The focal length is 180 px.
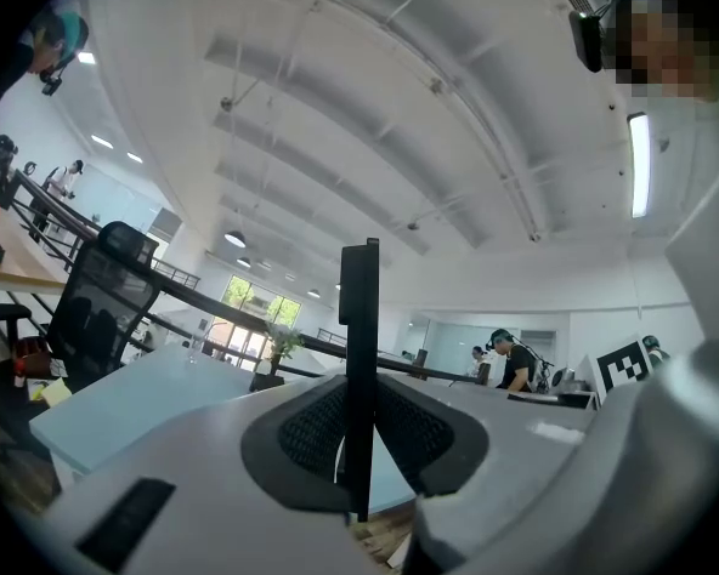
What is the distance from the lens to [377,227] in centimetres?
445.3

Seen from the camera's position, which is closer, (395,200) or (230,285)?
(395,200)

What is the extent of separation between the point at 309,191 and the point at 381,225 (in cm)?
191.2

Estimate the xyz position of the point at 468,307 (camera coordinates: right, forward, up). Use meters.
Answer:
(2.123, 3.265, -0.405)

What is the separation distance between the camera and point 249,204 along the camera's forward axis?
15.787 feet

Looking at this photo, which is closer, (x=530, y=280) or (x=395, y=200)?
(x=530, y=280)

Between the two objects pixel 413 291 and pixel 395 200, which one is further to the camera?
pixel 413 291

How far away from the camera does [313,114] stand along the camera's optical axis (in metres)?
1.947

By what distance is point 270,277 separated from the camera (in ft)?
22.215

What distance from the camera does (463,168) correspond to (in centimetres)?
216.5

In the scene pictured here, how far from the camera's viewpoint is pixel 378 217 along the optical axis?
403.7cm

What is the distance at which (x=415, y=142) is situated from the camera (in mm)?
2109

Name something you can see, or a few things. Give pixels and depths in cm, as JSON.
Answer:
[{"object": "handset", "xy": [360, 371], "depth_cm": 10.0}]

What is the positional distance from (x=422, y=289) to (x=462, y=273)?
108.6cm

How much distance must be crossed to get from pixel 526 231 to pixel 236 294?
27.618 ft

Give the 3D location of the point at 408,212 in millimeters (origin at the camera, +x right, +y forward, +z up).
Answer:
(1048, 3657, 1596)

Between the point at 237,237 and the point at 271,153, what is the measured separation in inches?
79.71

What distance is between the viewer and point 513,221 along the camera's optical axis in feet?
8.266
